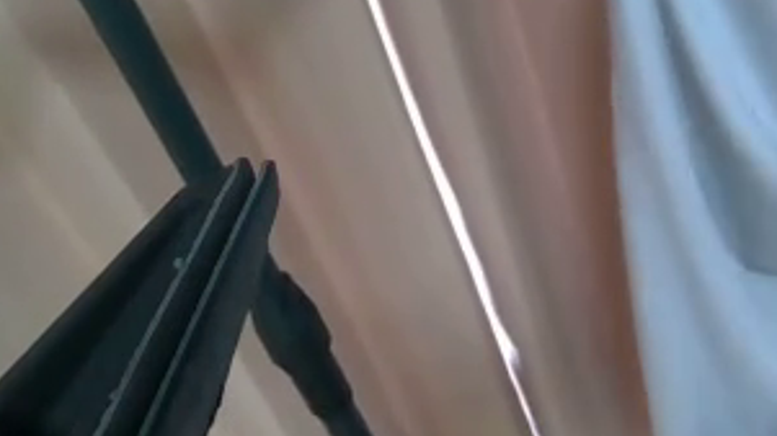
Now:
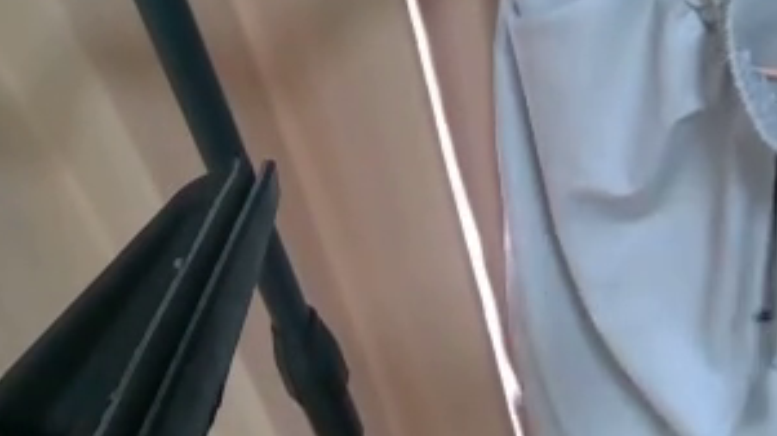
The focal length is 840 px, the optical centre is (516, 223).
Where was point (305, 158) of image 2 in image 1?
[273, 138]
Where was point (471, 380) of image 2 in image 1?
[463, 344]
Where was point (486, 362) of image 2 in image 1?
[476, 325]
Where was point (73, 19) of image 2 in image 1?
[16, 14]
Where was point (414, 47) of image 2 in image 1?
[366, 11]
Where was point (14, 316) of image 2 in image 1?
out of view
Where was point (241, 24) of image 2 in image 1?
[189, 5]
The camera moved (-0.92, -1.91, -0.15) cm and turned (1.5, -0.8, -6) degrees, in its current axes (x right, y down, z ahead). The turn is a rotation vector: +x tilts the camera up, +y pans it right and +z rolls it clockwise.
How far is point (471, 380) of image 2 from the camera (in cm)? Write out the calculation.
Same point in image 1: (463, 344)
Lens distortion: small
Corrected for the turn = (463, 344) rotated by (-1.5, 0.8, 6) degrees = (461, 361)
Shift in y = 361 - 380 = -19 px
Pixels from centre = 361 - 223 = 138 px
Depth = (focal length * move down - pixels from centre * move ahead) / shift = (840 * (-1.91) - 138 * (-0.15)) / (-19) = (-1604.4 - (-20.7)) / (-19) = -1583.7 / (-19) = 83.4 cm
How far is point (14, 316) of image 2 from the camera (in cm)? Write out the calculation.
Same point in image 1: out of view, so can't triangulate
Depth by eye: about 63.2 cm
